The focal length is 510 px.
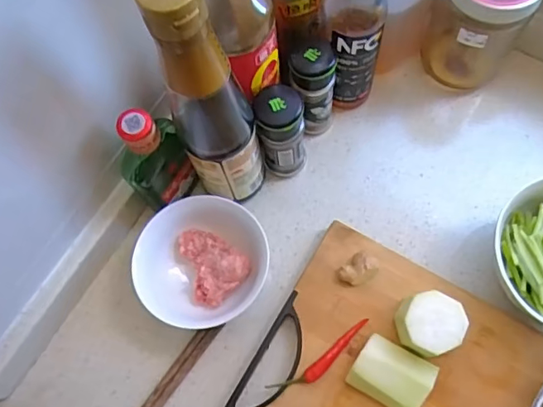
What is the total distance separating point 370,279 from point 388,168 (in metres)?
0.120

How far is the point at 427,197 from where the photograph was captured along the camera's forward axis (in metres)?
0.485

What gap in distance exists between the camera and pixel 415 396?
0.387 metres

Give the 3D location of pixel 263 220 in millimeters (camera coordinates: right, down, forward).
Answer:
(-7, 16, 483)

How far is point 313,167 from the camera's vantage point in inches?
19.73

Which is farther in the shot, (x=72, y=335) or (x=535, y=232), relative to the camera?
(x=72, y=335)

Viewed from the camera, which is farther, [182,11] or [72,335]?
[72,335]

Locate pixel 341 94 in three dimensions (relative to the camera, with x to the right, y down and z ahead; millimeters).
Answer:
(67, -105, 486)

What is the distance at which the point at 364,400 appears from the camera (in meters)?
0.413

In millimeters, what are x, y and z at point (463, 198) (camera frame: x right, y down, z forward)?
(186, -5, 483)

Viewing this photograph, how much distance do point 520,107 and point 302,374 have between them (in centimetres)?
34.2

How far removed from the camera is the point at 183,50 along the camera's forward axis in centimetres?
29.6

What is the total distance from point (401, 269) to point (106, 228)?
26.1 cm

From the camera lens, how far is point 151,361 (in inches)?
17.77

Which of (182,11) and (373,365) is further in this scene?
(373,365)

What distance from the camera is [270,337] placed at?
1.451 feet

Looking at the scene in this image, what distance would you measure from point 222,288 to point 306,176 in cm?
14.0

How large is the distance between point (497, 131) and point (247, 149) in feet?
0.875

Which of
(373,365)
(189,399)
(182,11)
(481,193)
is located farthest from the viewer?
(481,193)

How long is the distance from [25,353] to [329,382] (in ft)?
0.836

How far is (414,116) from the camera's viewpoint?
511 millimetres

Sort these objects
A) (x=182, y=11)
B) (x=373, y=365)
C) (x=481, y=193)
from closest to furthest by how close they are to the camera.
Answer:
1. (x=182, y=11)
2. (x=373, y=365)
3. (x=481, y=193)

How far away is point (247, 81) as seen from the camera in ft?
1.296
